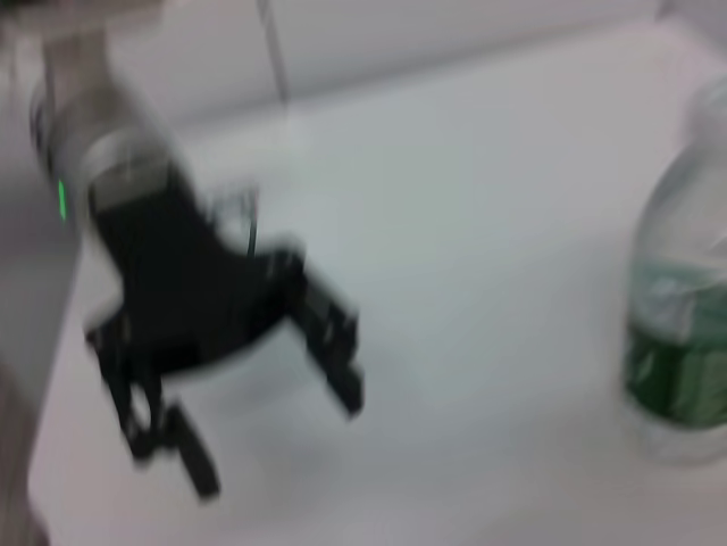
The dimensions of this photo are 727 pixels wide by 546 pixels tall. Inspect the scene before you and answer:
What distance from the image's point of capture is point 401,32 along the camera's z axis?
700 mm

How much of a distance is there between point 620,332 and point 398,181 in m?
0.249

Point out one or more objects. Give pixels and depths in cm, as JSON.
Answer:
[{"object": "bottle", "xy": [682, 342], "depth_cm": 28.8}]

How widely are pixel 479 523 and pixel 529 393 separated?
0.087m

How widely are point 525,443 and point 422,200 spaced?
0.826 feet

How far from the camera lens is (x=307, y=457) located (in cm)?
38.9

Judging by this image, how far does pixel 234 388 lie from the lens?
1.451 ft

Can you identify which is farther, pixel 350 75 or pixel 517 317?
pixel 350 75

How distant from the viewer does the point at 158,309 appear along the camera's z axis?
0.966 ft

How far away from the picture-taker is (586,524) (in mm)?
328

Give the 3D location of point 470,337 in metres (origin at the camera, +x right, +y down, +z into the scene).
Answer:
(0.063, 0.040, 0.438)

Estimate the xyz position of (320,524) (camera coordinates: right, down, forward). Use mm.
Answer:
(-26, 128, 355)

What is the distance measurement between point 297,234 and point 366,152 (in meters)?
0.129

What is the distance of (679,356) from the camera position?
29.2 centimetres

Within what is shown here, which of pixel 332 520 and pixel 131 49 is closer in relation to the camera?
pixel 332 520

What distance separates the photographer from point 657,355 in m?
0.298

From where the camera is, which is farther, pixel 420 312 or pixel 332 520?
pixel 420 312

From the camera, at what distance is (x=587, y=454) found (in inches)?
14.07
